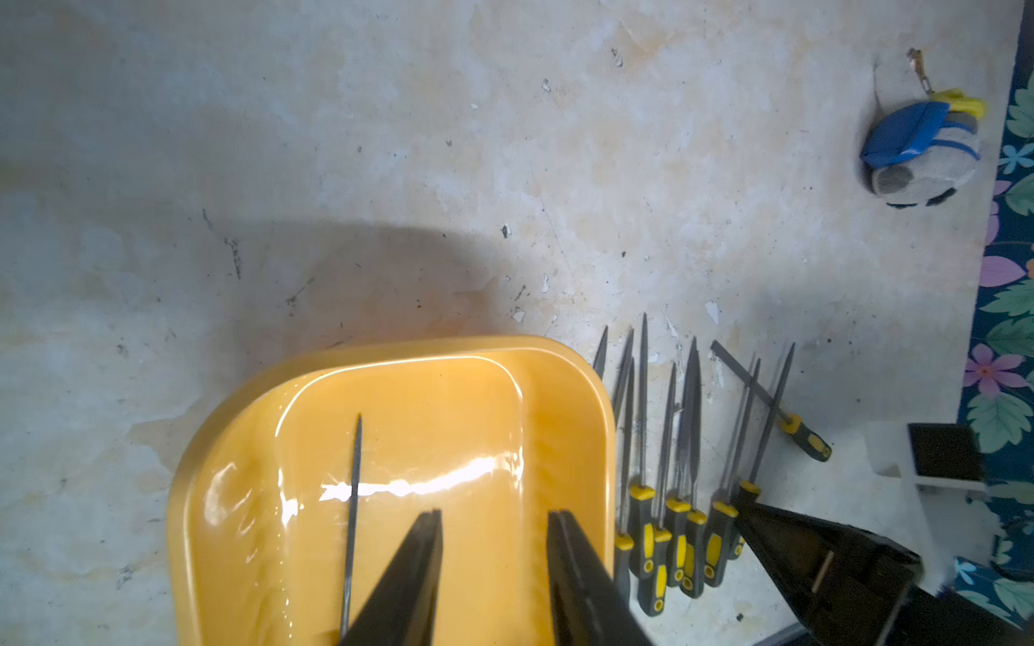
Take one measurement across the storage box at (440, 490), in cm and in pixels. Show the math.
Physical size ≈ 16.9 cm
Opposite edges: (170, 490), (614, 490)
Size in the image = 614 − 170 = 444 px
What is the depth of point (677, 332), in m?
0.265
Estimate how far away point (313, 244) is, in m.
0.175
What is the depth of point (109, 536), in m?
0.157
